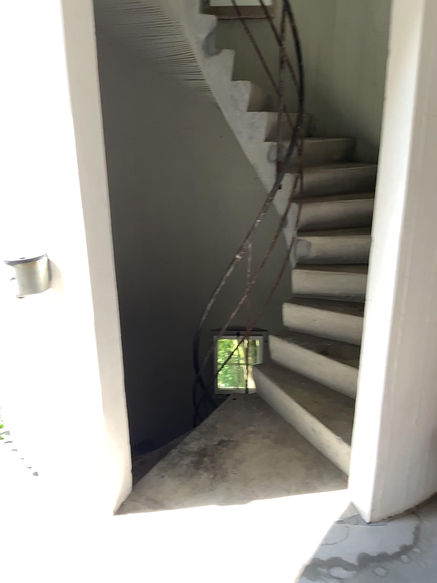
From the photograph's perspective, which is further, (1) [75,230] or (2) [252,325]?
(2) [252,325]

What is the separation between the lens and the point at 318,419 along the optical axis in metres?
2.44

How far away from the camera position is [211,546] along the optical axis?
192 centimetres

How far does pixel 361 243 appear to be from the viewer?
311 centimetres

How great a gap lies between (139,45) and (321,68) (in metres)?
1.45

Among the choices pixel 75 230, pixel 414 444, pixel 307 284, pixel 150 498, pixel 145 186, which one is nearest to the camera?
pixel 75 230

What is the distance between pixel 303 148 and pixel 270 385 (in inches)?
69.5

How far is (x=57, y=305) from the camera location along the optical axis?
1887 mm

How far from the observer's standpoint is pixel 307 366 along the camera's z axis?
281 centimetres

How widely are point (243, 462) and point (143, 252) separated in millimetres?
2332

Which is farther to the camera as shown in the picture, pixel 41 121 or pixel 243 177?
pixel 243 177

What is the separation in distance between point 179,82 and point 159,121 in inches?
16.1

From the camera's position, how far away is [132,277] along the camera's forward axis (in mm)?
4277

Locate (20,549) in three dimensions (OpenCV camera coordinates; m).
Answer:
(-0.77, 1.03, 1.90)

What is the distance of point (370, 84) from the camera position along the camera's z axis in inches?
146

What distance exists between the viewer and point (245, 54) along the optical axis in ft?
13.1

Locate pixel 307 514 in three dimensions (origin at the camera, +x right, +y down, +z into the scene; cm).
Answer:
(39, 99, 209)

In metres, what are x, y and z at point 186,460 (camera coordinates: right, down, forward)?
(-0.15, 0.87, 2.42)

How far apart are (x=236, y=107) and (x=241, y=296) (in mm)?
1946

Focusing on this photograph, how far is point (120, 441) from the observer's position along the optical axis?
81.2 inches

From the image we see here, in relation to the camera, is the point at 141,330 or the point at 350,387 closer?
the point at 350,387

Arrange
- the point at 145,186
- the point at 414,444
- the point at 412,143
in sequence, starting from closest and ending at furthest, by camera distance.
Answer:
the point at 412,143
the point at 414,444
the point at 145,186

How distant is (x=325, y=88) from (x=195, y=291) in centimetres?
209
